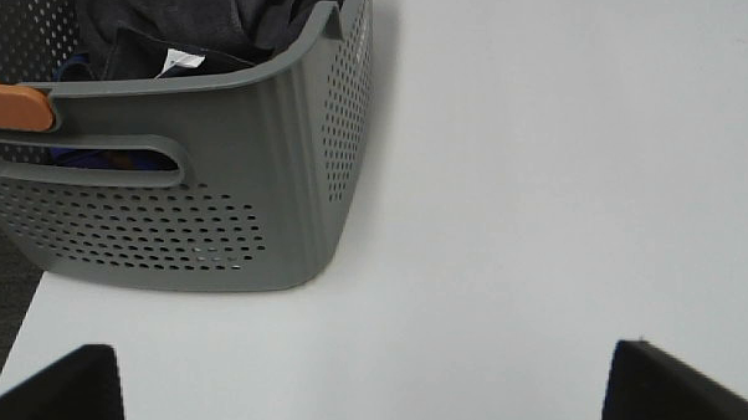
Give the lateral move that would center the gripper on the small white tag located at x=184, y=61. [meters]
left by 0.115 meters
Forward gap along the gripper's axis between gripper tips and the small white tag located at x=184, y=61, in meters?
0.324 meters
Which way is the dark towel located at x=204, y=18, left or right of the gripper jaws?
left
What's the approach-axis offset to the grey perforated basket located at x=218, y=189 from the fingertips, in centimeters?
22.5 centimeters
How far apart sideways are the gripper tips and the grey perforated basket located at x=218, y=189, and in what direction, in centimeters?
left by 7.8 centimeters
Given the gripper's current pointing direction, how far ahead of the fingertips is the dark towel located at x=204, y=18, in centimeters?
36.4 centimeters
